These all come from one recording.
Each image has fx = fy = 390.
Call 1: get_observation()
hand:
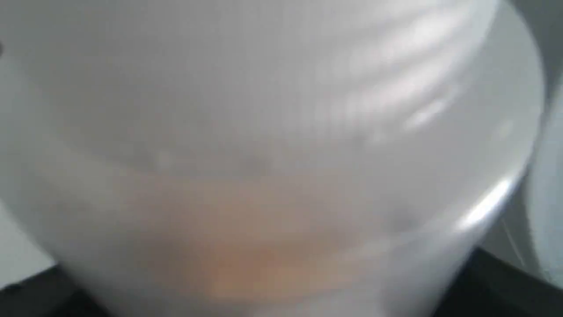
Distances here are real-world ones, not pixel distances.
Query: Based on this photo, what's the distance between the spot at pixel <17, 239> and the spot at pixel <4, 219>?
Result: 1.3 cm
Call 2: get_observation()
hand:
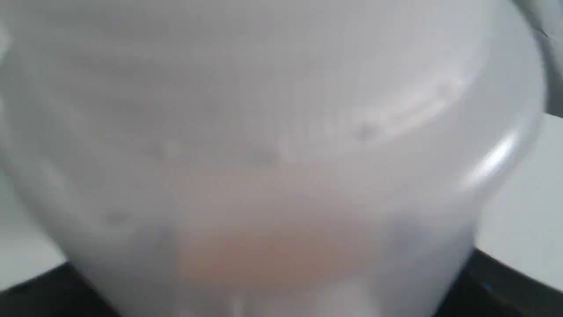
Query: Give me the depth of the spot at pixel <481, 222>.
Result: 31.5 cm
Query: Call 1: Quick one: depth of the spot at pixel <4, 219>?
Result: 22.0 cm
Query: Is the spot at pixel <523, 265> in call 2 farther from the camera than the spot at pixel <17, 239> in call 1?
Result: yes
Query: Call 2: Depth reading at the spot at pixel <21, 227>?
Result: 30.6 cm
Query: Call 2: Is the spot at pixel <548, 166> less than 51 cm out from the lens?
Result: yes
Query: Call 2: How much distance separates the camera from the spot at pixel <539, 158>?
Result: 35.5 cm
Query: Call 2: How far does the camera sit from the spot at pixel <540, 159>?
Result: 35.5 cm
